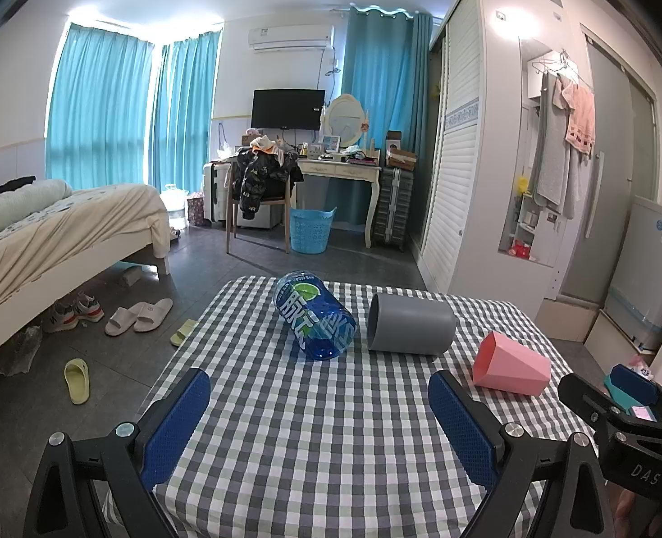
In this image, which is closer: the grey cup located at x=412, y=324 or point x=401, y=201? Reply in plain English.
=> The grey cup located at x=412, y=324, I think.
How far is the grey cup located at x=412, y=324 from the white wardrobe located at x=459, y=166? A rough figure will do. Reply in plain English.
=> They're about 134 cm apart.
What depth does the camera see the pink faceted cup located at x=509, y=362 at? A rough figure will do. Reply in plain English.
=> 25 cm, roughly.
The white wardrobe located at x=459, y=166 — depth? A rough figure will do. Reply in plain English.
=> The camera is 133 cm from the white wardrobe located at x=459, y=166.
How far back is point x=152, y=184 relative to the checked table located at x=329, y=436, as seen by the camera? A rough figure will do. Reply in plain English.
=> Close to 275 cm.
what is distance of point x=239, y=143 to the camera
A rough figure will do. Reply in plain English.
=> Roughly 266 cm from the viewpoint.
